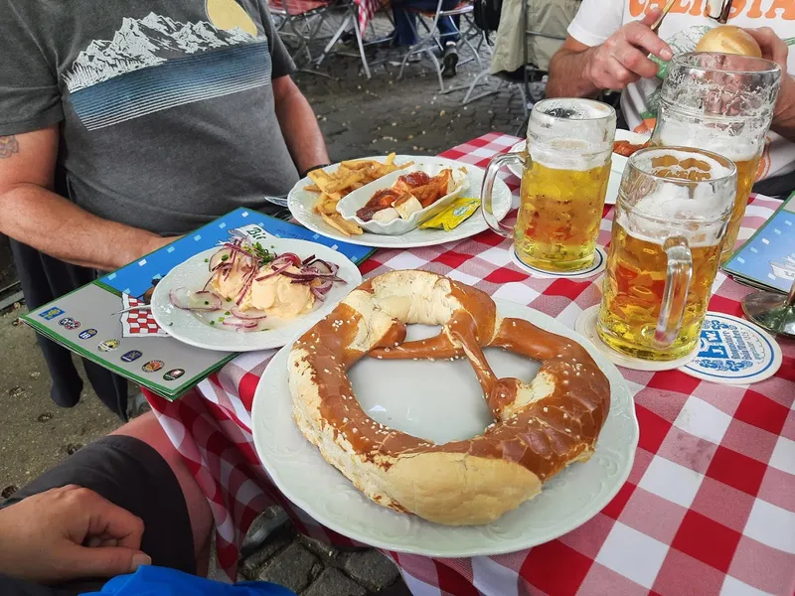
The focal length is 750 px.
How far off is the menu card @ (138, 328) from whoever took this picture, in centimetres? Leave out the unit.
71.9
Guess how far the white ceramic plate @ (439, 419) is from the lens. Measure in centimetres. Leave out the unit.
58.5
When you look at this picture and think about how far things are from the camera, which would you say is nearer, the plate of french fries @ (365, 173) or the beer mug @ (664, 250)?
beer mug
